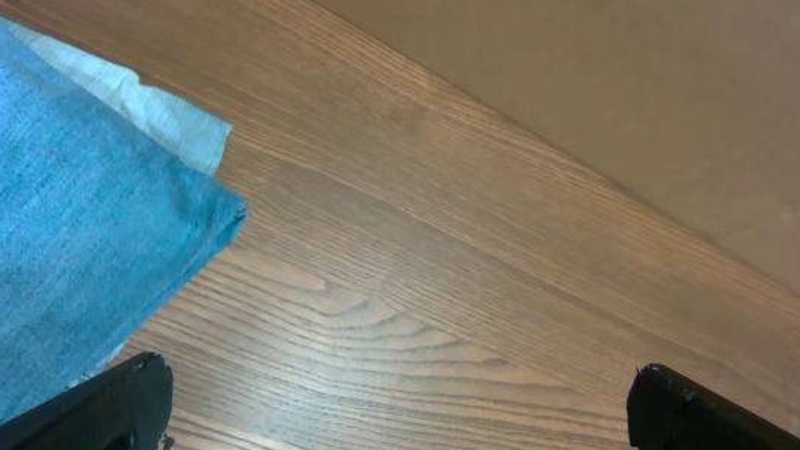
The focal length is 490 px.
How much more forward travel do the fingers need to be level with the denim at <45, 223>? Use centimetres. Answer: 17.1 centimetres.
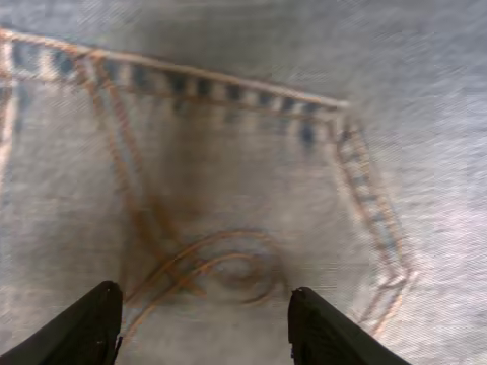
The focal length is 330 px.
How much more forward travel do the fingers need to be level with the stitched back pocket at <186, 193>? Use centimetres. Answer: 1.9 centimetres.
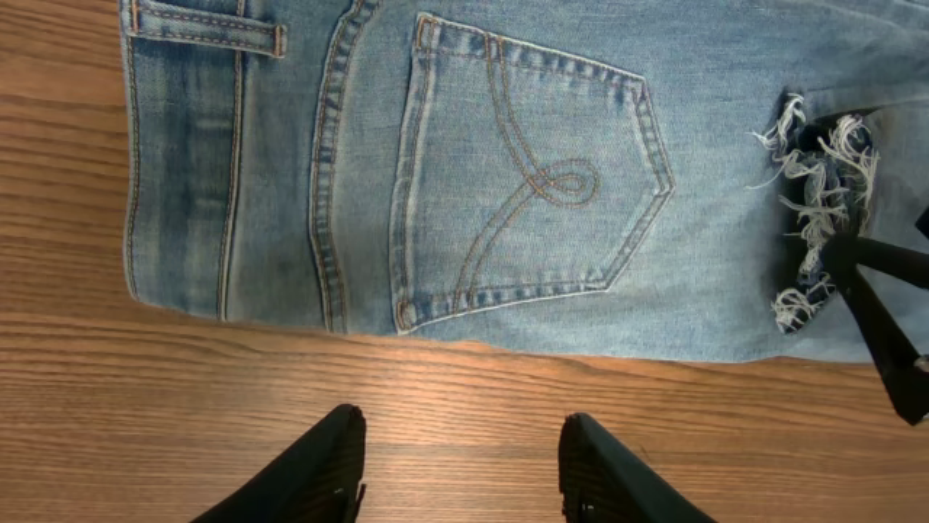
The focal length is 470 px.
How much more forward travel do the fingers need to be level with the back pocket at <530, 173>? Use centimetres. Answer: 16.1 centimetres.
